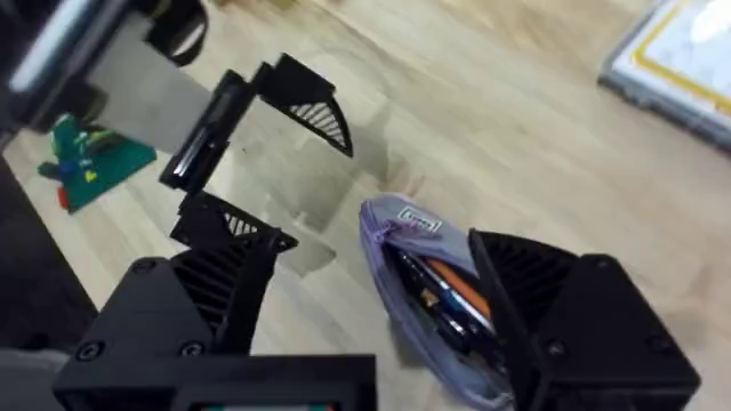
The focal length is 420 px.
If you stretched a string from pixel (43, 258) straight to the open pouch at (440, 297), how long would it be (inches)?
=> 62.9
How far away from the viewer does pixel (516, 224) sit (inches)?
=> 16.6
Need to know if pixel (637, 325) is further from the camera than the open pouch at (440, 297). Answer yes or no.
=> No.
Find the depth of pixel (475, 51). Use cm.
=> 48.5
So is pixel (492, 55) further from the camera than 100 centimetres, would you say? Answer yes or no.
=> No.
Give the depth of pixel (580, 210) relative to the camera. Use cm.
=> 40.7
